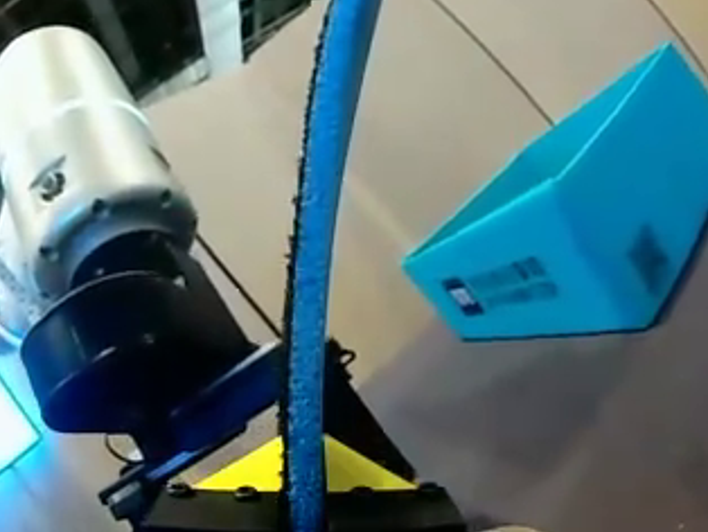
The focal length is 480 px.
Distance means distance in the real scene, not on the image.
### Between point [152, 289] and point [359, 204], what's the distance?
1751mm.

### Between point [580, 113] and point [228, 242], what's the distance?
1275mm.

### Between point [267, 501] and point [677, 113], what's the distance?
486mm.

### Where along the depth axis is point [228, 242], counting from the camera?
1603mm.

